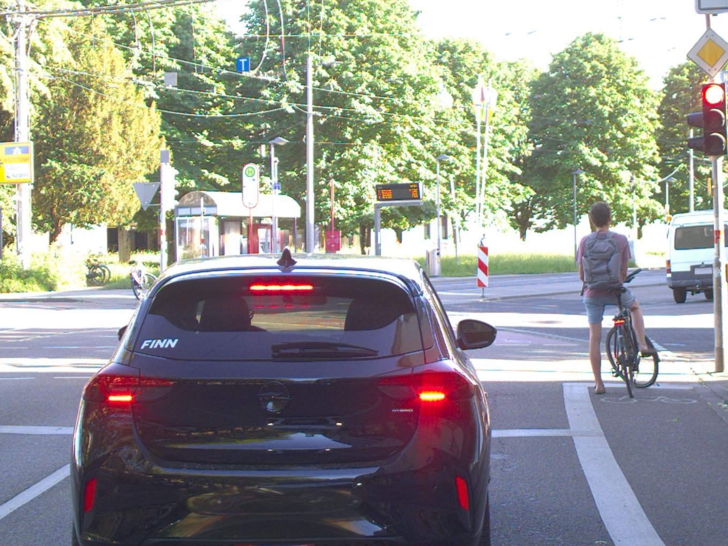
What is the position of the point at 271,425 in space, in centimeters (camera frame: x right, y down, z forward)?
(-35, 58, 698)

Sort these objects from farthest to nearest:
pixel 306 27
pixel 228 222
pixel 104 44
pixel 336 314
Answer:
pixel 306 27, pixel 104 44, pixel 228 222, pixel 336 314

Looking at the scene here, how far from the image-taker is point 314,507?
6.91 meters

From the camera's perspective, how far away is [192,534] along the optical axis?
6.92m

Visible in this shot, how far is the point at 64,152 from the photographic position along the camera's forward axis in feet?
211

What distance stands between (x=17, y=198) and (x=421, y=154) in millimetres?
23164

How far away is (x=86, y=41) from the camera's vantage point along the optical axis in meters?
63.7

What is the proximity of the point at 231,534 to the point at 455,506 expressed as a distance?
2.83ft

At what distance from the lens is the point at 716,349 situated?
979 inches

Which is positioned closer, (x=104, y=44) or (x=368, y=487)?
(x=368, y=487)

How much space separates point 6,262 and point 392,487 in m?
50.4

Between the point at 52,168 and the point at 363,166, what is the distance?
23.2m

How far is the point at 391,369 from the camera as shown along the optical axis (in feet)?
23.0

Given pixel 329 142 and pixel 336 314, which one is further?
pixel 329 142

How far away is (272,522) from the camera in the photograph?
22.6 feet

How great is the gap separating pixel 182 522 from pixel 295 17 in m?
68.1

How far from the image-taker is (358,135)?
246 ft

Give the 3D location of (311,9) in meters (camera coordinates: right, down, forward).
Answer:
(-2.13, -10.65, 74.45)

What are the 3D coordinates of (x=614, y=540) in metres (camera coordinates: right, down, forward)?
(1.29, 1.37, 9.36)

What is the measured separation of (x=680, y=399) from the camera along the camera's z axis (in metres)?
17.3

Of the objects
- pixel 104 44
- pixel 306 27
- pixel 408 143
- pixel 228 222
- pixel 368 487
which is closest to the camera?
pixel 368 487

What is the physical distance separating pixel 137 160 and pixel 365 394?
5715 cm
